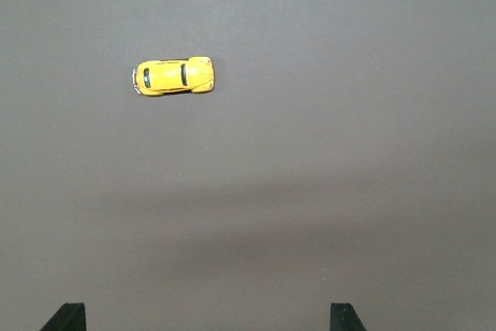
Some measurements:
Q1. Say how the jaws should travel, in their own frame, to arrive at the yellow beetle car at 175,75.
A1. left: 2.7 inches; up: 5.2 inches; forward: 15.6 inches

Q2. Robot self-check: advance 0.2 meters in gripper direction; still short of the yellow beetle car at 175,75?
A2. yes

